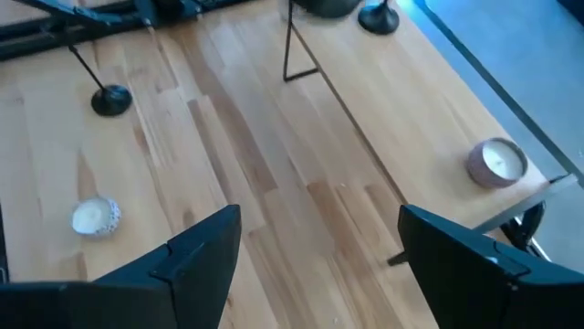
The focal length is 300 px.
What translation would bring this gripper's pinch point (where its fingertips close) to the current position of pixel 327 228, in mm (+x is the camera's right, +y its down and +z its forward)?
(38, 86, 378)

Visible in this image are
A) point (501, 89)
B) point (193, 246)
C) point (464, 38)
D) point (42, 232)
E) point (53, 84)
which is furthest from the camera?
point (464, 38)

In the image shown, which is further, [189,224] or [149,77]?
[149,77]

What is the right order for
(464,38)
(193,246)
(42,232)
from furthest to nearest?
(464,38), (42,232), (193,246)

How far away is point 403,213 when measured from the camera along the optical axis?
0.104 m

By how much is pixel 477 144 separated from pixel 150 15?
0.663 meters

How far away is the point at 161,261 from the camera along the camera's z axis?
64 mm

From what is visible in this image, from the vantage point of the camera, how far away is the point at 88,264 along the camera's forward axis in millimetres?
431

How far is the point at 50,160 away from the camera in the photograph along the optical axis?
49.3cm

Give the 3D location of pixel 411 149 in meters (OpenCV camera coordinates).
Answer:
(0.153, -0.020, 0.394)

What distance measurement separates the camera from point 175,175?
0.502 m

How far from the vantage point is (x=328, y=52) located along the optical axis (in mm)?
454

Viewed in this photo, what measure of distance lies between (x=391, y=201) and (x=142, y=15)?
63.0 centimetres

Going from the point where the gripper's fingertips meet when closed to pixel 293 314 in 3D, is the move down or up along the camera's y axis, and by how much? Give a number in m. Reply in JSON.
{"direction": "down", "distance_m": 0.200}

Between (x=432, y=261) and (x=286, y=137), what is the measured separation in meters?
0.477

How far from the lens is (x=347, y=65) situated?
0.446 meters

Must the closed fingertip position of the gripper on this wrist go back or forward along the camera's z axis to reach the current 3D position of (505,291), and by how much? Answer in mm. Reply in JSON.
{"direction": "back", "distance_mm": 49}

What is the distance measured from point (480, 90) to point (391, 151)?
5.840 ft

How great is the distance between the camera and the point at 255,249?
0.463m

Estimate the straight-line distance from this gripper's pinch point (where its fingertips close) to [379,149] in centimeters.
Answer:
29.9

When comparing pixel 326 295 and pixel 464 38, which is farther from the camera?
pixel 464 38

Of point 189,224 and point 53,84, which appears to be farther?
point 53,84

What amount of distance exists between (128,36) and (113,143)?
0.260m

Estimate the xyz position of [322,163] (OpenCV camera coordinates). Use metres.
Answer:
(0.045, -0.003, 0.537)

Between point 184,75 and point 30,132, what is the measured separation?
28.1cm

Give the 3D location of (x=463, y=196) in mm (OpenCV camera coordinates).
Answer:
(209, 41, 371)

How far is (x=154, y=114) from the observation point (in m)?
0.548
